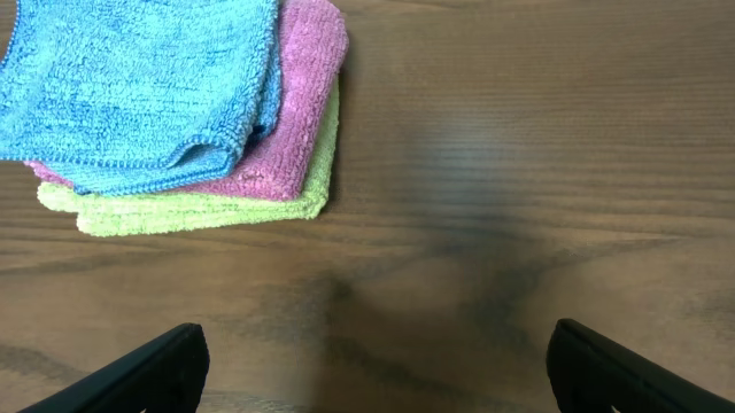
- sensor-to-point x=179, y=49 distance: 188 millimeters
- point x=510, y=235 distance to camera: 192 millimeters
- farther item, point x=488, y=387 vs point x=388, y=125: point x=388, y=125
